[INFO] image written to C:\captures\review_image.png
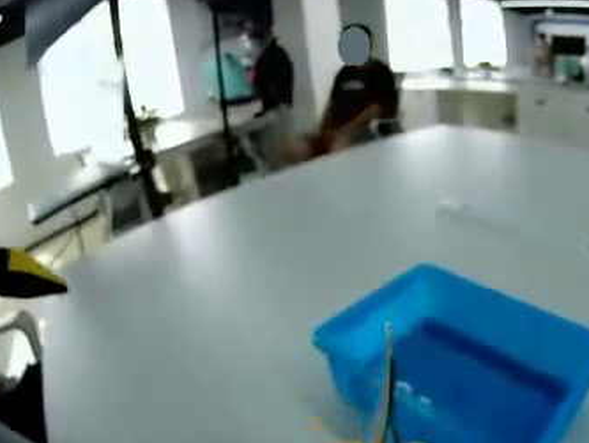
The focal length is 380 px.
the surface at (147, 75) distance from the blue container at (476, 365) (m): 4.24
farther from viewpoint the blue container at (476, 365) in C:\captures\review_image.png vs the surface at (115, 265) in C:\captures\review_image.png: surface at (115, 265) in C:\captures\review_image.png
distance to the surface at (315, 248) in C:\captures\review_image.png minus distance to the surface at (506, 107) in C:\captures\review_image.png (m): -2.49
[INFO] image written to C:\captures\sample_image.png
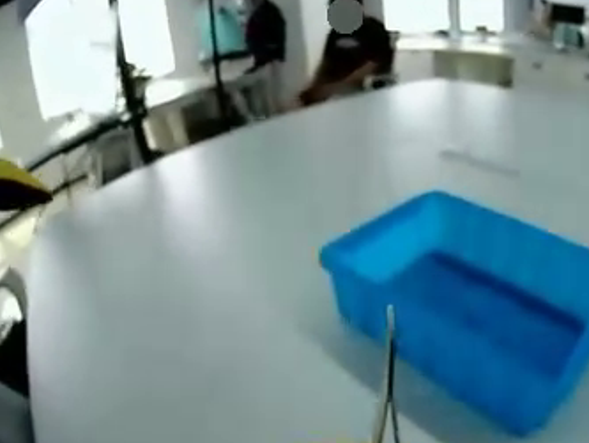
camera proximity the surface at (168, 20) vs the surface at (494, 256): surface at (494, 256)
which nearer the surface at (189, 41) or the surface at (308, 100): surface at (308, 100)
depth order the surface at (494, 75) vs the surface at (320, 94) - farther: surface at (494, 75)
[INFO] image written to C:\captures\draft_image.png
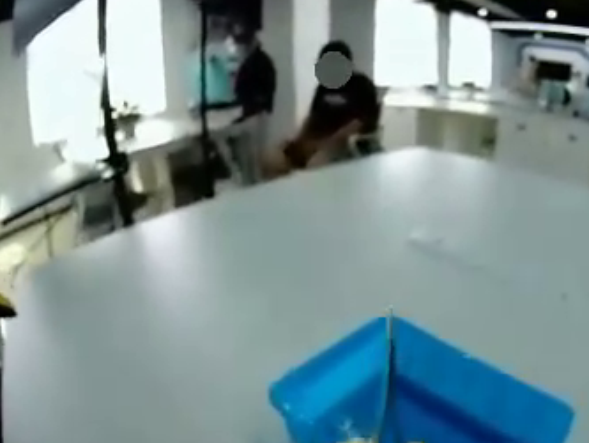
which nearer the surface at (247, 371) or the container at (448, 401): container at (448, 401)
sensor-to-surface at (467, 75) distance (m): 4.92
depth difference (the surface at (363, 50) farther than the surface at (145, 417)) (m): 3.24
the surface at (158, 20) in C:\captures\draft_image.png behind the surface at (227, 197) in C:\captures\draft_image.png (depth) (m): 2.70
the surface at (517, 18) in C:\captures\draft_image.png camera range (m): 4.39
